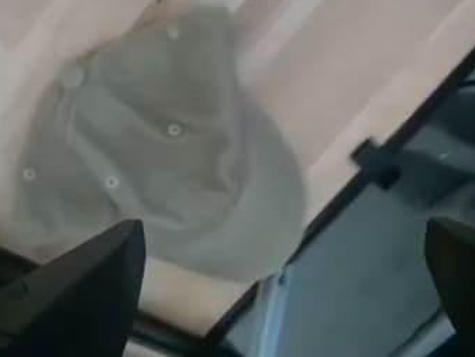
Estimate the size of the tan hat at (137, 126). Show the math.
True size ≈ 19.2 cm
Edge pixels: (39, 108), (294, 157)
Size in the image = √((294 − 39)² + (157 − 108)²) = 260 px
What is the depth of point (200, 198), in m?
0.300
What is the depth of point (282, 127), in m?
0.361
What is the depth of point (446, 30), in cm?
37.4
